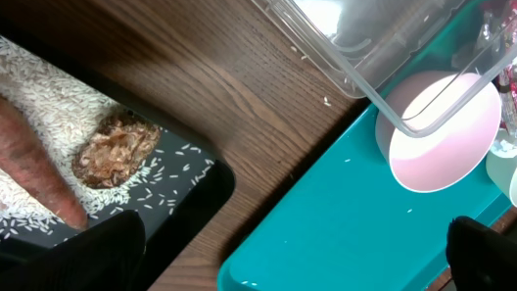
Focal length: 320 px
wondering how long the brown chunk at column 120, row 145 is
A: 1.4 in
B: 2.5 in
B

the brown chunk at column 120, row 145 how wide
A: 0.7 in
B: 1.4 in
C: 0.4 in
B

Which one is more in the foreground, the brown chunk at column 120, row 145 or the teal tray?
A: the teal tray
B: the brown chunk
B

